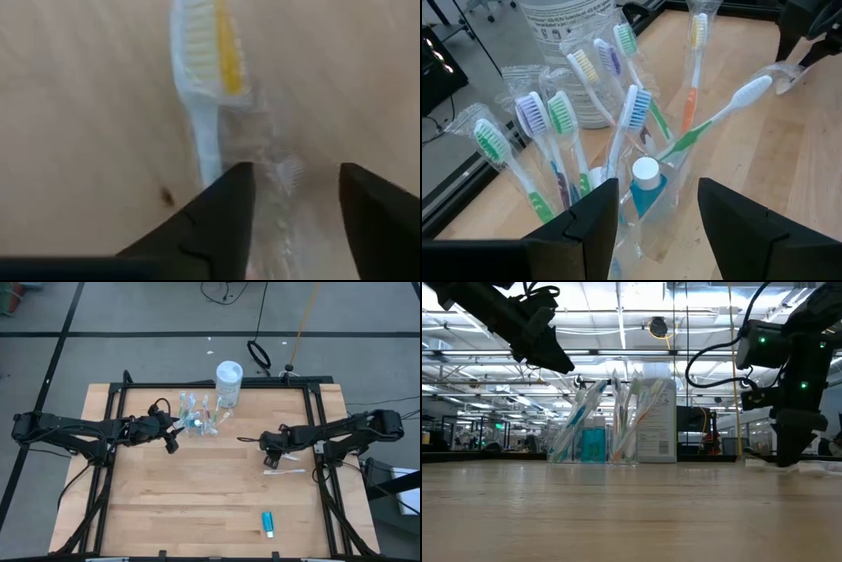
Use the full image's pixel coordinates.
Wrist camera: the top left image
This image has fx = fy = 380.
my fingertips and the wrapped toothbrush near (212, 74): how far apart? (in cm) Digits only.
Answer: 3.8
